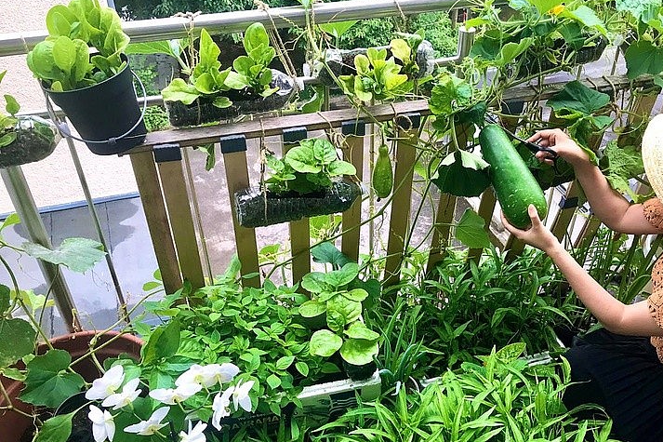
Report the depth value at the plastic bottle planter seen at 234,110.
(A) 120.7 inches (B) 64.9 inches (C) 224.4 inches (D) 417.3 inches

B

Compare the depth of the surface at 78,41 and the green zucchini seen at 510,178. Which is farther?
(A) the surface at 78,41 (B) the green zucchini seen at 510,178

B

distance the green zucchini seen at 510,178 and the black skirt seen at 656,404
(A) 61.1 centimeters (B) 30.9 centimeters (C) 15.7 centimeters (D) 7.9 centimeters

A

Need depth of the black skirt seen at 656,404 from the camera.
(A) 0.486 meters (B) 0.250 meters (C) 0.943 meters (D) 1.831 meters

D

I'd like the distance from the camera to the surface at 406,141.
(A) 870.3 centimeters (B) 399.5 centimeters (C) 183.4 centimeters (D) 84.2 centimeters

C

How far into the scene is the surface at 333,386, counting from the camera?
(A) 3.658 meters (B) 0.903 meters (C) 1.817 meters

C

